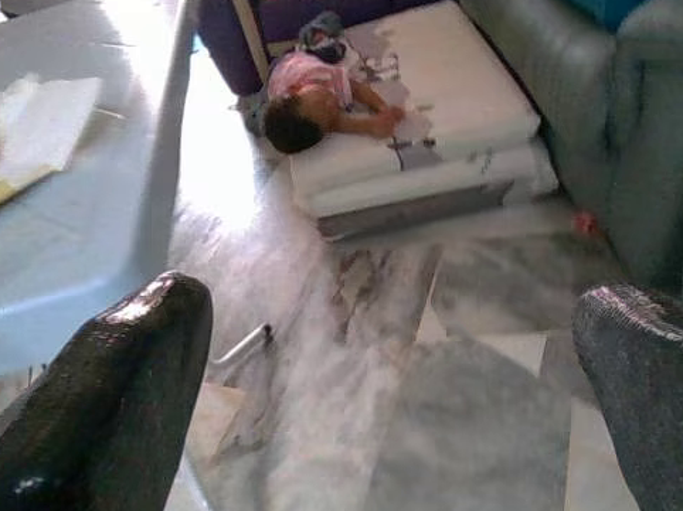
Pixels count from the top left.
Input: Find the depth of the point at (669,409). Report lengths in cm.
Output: 7.3 cm.
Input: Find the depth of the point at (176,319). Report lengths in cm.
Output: 8.4 cm.
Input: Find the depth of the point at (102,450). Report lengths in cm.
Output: 6.0 cm.
